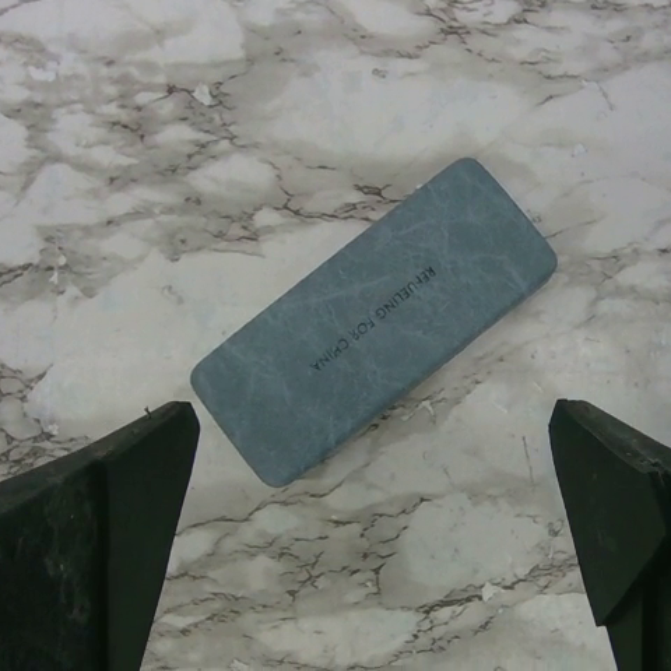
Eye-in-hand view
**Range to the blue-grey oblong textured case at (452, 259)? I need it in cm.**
About 26.1 centimeters.

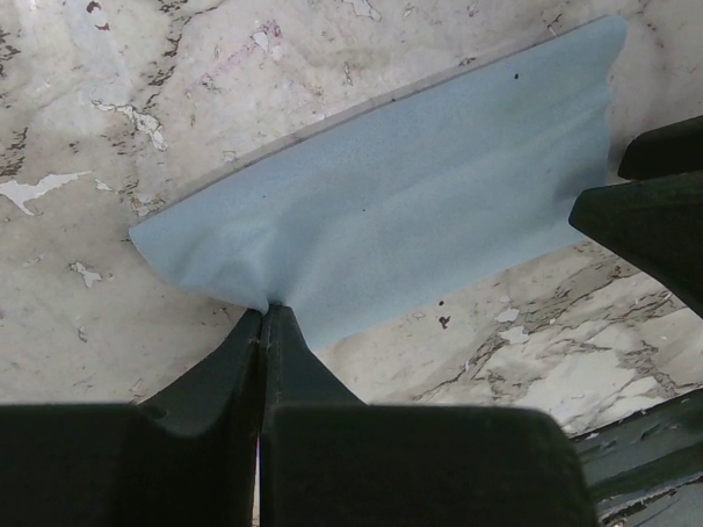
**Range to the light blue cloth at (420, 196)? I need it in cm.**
About 14.5 centimeters.

